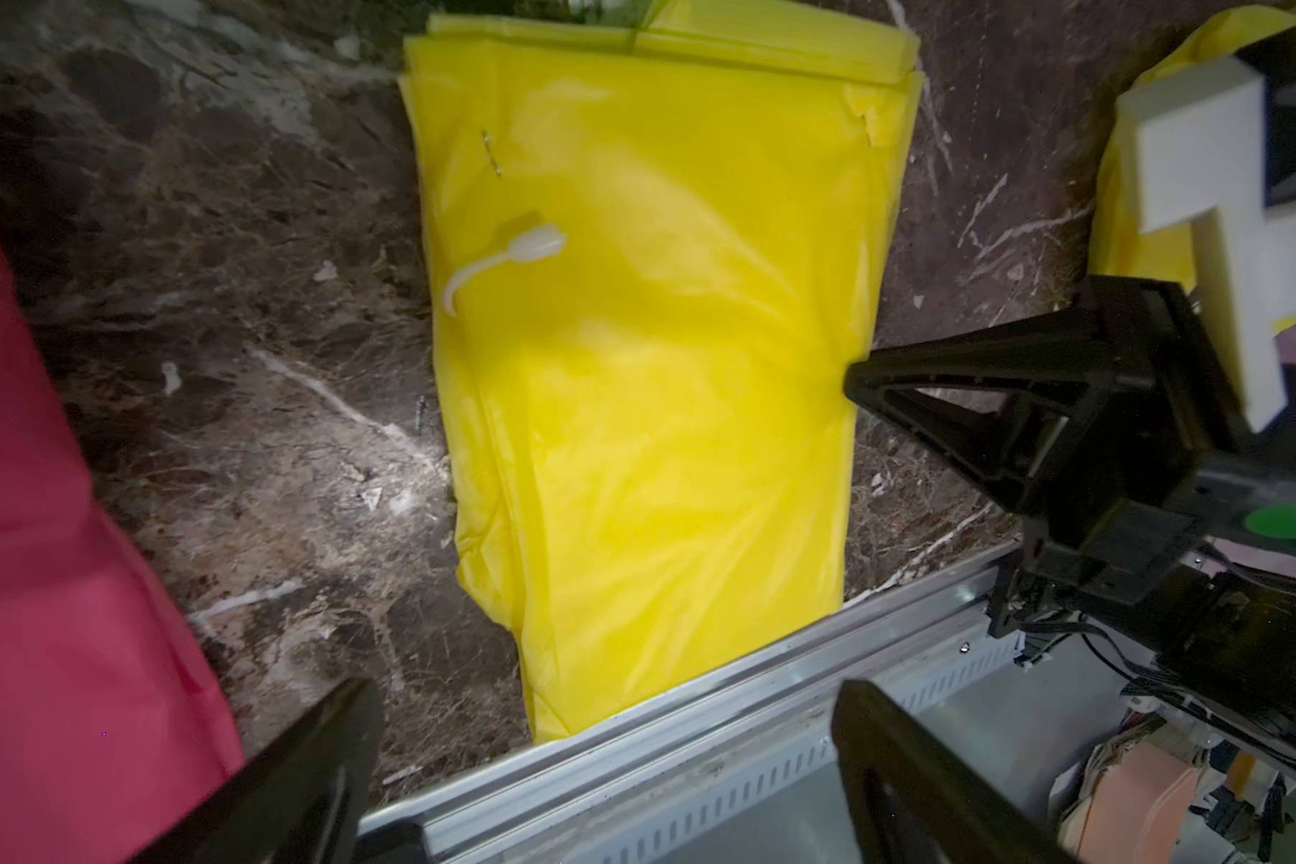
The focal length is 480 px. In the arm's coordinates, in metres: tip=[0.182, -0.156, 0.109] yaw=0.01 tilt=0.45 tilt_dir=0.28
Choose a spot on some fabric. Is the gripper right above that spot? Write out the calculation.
Fabric: at (643, 361)
Spot straight below the gripper: (507, 507)
Gap right in the image ≈ 0.050 m
Gap up in the image ≈ 0.043 m
Image right, in the arm's axes = (cos(yaw), sin(yaw)) = (cos(0.01), sin(0.01)) = (1.000, 0.010)
Image up, in the arm's axes = (-sin(yaw), cos(yaw)) = (-0.010, 1.000)
Move = gap right × image right + gap up × image up = 0.050 × (1.000, 0.010) + 0.043 × (-0.010, 1.000) = (0.050, 0.043) m
New position = tip + move = (0.182, -0.156) + (0.050, 0.043) = (0.232, -0.113) m
Distance to move = √(0.050² + 0.043²) = 0.066 m
Lined up (within 0.02 m)? 0.066 ≥ 0.02, so no
